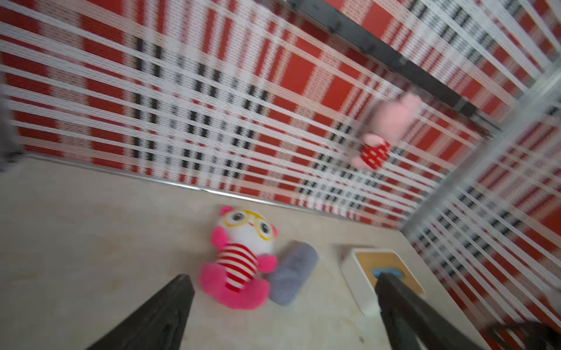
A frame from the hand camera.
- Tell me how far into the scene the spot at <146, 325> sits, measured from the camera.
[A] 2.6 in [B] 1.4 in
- A
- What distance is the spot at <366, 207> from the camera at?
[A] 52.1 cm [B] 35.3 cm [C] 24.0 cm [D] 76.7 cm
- D
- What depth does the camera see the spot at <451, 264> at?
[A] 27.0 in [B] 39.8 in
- A
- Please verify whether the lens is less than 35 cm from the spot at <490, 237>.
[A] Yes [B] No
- B
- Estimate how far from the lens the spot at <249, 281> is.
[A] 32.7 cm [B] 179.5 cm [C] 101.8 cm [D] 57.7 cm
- A
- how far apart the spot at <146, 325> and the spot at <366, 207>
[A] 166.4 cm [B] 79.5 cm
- B
